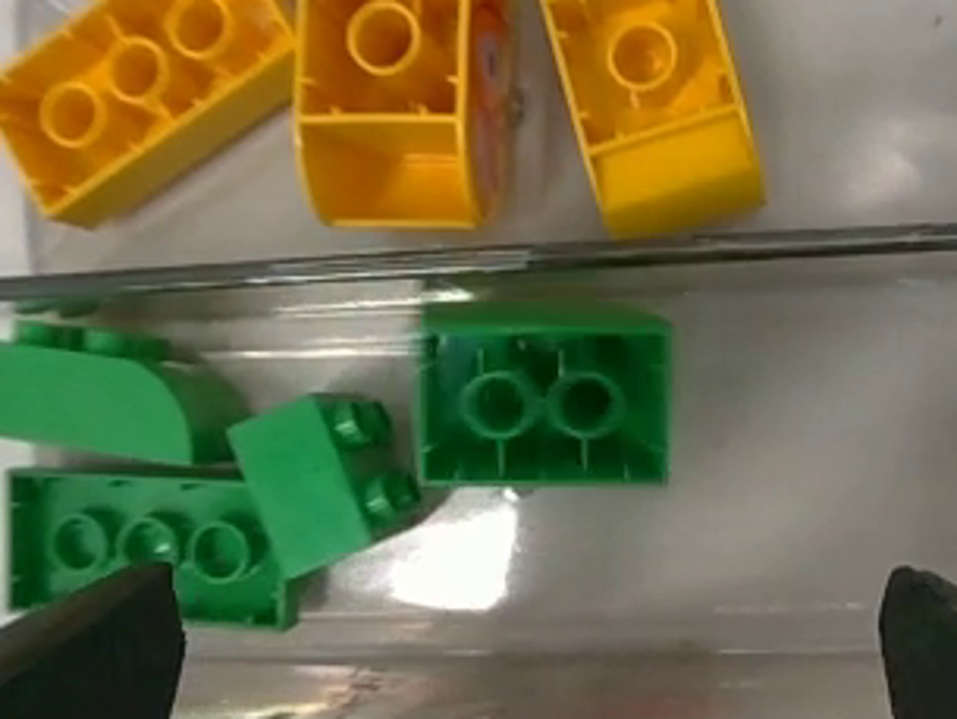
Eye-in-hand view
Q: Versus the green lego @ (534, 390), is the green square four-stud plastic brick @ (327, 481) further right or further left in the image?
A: left
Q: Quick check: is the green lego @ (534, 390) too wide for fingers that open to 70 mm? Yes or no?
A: no
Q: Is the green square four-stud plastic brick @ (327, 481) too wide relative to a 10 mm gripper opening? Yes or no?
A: yes
